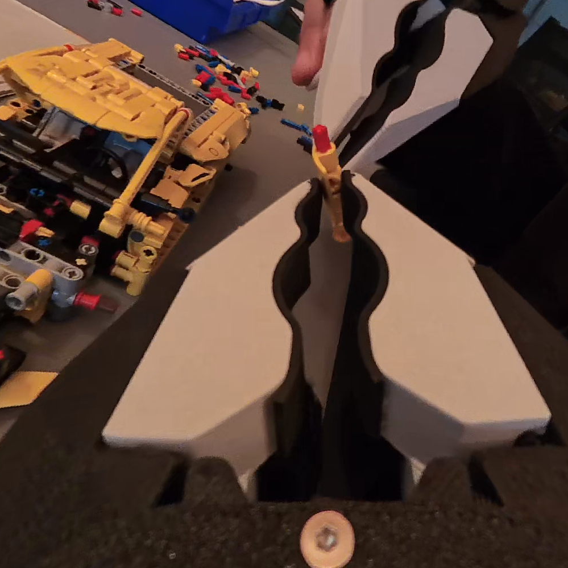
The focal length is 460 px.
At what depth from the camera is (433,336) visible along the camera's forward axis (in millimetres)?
79

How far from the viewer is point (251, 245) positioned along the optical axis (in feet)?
0.34

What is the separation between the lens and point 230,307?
8.8 cm

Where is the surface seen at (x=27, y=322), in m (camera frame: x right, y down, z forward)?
(-0.100, 0.012, 0.203)

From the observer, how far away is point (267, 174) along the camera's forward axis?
0.38 m

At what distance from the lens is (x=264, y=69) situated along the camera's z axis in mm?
563

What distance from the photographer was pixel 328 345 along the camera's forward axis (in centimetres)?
27.0

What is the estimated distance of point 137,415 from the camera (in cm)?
7.3

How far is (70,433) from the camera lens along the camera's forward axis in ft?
0.24

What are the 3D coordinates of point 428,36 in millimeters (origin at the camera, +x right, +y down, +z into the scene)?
(62, -105, 172)

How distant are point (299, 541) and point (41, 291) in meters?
0.16

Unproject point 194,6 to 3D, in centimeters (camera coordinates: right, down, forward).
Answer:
(-9.8, -31.9, 49.6)

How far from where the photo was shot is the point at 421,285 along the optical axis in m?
0.09
